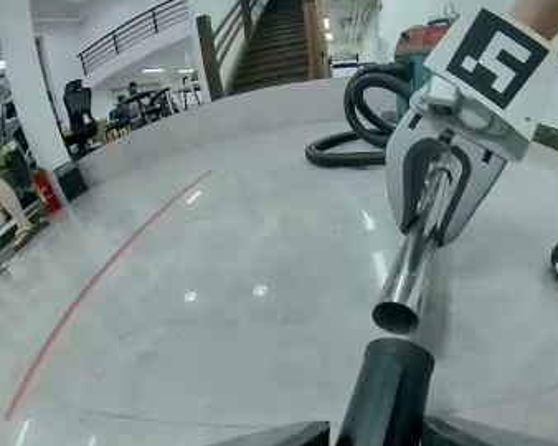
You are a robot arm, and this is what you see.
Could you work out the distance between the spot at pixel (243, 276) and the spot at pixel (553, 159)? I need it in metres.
1.066

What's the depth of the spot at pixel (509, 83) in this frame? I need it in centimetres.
12.0

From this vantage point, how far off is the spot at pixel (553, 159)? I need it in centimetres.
56.3

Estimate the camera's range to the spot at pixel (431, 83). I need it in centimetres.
16.4

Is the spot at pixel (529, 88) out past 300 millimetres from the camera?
No.

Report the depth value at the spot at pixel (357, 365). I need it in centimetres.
16.9

